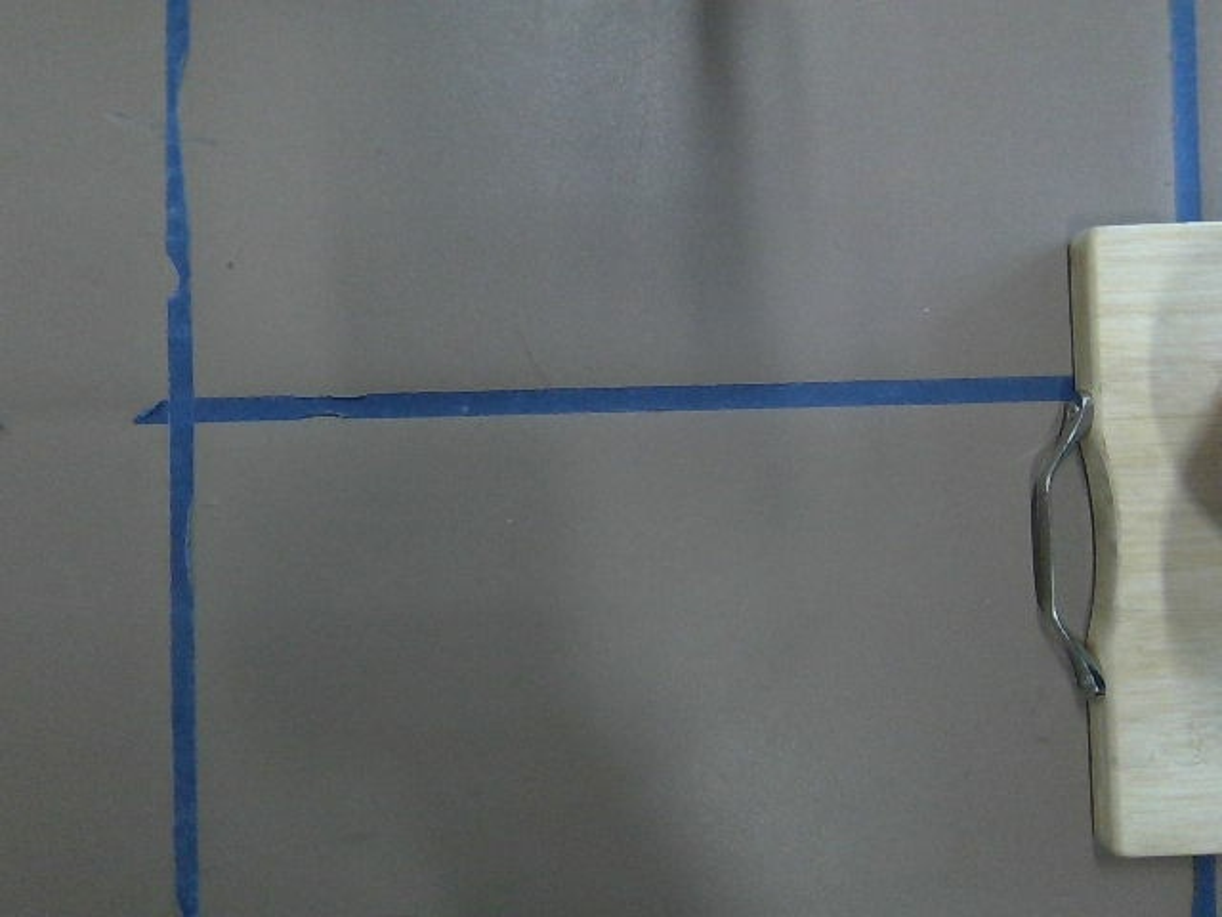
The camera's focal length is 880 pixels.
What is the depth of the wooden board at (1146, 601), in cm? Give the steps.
True size ≈ 23.8 cm
Edges: (1146, 226), (1146, 854)
Apparent size = 854 - 226 = 628 px
Distance from the camera = focal length × true size / apparent size = 880 × 23.8 / 628 = 33.4 cm
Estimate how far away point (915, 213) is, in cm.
35.0
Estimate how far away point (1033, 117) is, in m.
0.350
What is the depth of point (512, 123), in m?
0.353
